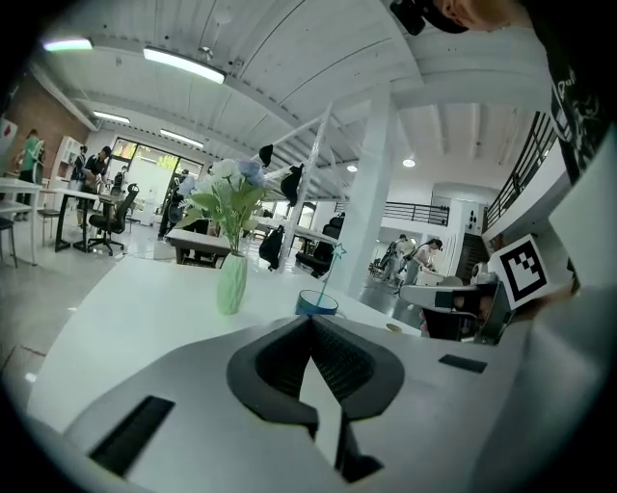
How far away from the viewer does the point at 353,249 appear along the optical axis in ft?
3.550

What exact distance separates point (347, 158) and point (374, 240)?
0.951 m

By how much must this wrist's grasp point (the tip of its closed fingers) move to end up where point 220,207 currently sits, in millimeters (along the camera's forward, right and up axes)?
(102, -151, 113)

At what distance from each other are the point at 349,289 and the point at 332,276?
172 millimetres

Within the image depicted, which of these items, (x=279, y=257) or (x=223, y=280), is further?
(x=279, y=257)

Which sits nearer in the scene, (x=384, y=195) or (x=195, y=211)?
(x=195, y=211)

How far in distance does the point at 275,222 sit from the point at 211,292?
0.711m

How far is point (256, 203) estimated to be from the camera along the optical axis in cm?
27.5

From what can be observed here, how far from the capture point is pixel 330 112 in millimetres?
878

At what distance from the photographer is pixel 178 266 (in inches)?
16.31

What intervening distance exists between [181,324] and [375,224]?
125.5 cm

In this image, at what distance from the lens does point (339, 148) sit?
130.0cm

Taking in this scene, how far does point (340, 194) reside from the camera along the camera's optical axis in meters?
1.186

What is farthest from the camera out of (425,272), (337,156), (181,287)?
(425,272)

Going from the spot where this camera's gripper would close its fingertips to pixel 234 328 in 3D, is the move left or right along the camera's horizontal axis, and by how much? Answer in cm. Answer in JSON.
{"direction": "left", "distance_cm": 15.6}

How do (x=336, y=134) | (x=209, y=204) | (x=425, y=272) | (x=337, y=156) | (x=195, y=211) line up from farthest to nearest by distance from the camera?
(x=425, y=272)
(x=337, y=156)
(x=336, y=134)
(x=195, y=211)
(x=209, y=204)

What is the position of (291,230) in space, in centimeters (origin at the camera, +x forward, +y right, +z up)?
(87.8, -10.3, 8.4)

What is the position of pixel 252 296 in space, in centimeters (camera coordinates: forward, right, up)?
(41.4, -17.2, -15.8)

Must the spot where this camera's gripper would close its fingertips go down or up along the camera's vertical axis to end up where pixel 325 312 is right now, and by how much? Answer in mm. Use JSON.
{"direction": "down", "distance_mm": 72}

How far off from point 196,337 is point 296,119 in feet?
10.519

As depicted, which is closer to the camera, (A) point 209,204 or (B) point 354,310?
(A) point 209,204

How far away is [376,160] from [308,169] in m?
0.650

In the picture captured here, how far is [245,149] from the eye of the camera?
362.7 centimetres

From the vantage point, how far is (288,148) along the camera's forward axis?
1.524 metres

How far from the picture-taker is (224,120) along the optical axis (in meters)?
2.535

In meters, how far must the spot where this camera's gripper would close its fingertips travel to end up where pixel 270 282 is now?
0.507

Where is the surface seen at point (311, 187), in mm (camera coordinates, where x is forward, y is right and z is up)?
(1412, 33, 576)
